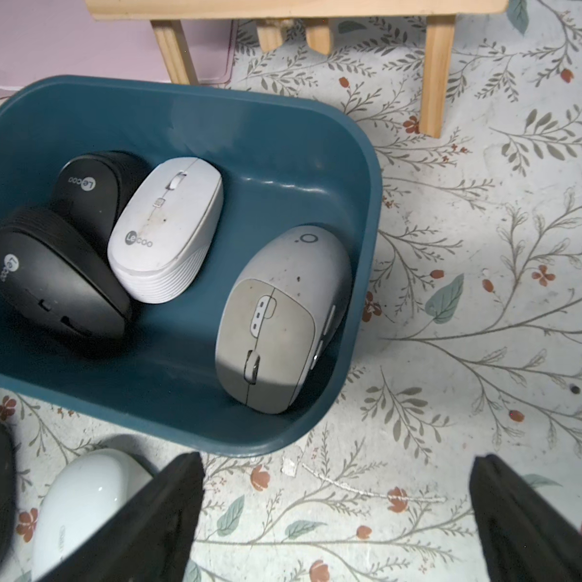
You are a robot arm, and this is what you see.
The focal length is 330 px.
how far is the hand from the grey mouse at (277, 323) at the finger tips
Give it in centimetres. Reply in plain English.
Straight-line range from the fingertips to the grey mouse at (277, 323): 8.9 centimetres.

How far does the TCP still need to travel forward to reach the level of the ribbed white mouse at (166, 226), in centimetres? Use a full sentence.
The approach-axis offset between the TCP and the ribbed white mouse at (166, 226) is 13.5 centimetres.

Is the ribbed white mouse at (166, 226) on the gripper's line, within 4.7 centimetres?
no

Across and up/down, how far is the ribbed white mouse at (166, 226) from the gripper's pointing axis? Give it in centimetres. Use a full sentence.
In the tool frame, pointing the fingers straight at the ribbed white mouse at (166, 226) calls for a shift of 11.1 centimetres left and 2.7 centimetres up.

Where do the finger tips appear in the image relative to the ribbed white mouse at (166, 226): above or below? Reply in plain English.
In the image, the finger tips are below the ribbed white mouse at (166, 226).

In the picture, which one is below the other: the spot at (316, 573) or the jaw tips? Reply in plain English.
The spot at (316, 573) appears below the jaw tips in the picture.

